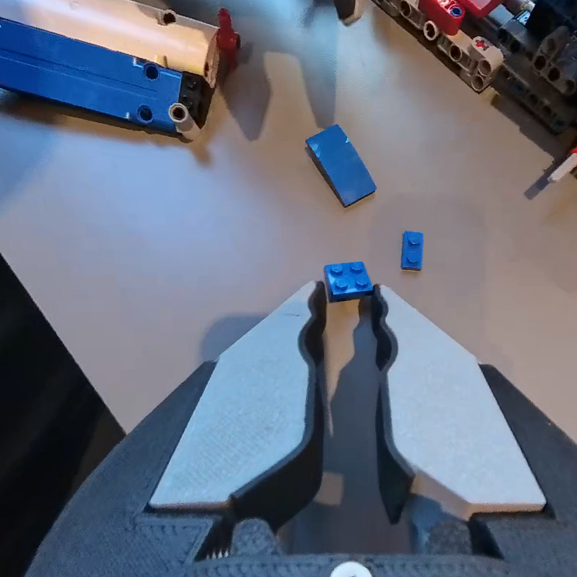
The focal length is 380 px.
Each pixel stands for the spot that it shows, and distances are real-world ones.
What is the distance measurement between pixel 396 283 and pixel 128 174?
0.122 m

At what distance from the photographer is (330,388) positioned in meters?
0.143

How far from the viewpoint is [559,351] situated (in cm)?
13.6

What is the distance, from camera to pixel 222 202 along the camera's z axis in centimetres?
17.1

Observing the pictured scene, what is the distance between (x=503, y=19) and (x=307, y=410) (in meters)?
0.207

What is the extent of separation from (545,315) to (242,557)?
0.146 metres

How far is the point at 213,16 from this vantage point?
0.202m

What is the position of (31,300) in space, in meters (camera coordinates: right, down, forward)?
(-0.101, 0.006, 0.171)

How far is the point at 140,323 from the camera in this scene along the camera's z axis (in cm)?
15.8

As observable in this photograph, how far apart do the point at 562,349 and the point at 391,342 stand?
91 mm

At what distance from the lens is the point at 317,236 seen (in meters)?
0.163

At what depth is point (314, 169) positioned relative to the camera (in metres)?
0.172

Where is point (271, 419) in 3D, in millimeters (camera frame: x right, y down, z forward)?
(-3, 28, 79)

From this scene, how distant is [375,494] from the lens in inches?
5.06

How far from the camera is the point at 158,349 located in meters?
0.154

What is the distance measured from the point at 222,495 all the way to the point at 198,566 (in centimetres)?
1.3

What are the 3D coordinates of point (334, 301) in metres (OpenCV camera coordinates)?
(0.019, 0.006, 0.150)
